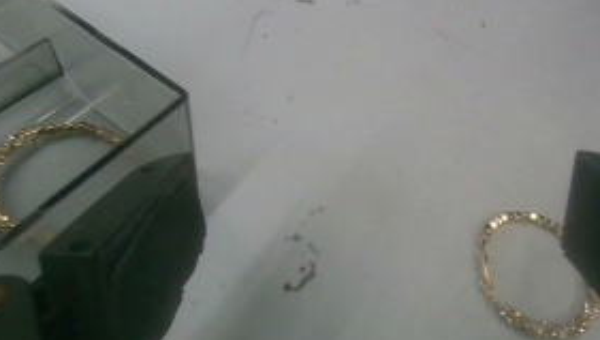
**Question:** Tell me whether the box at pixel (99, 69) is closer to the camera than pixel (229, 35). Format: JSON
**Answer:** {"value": true}

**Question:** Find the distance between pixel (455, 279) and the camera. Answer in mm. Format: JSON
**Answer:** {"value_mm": 149}

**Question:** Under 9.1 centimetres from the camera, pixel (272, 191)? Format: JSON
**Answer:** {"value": false}

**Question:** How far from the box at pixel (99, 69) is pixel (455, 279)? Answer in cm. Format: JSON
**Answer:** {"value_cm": 12.8}

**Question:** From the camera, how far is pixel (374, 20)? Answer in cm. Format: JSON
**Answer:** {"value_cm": 21.0}

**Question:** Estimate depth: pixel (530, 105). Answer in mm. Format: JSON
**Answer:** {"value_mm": 193}

